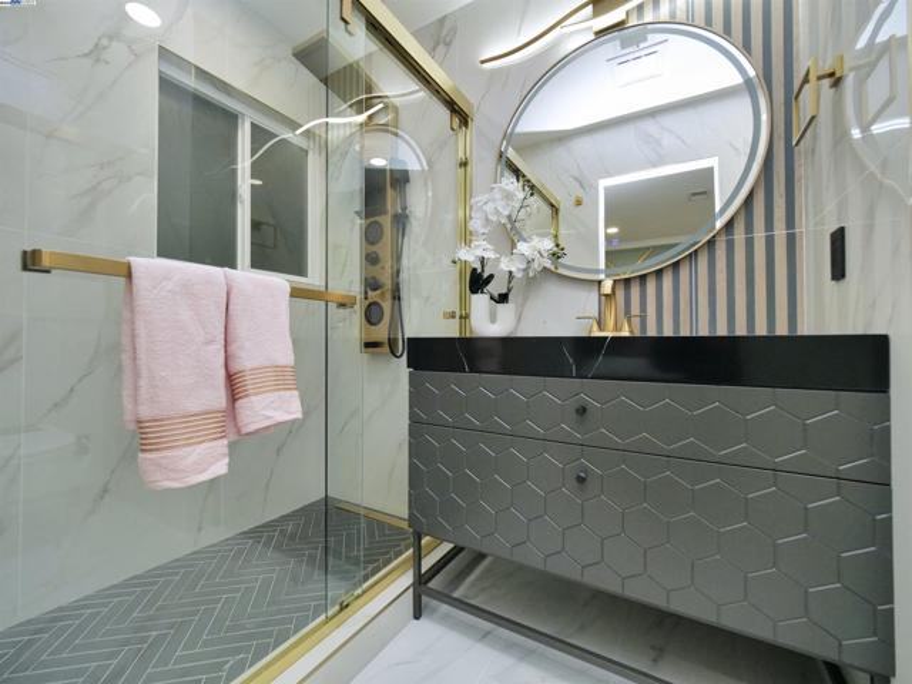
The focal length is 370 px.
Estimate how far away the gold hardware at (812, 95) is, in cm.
85.2
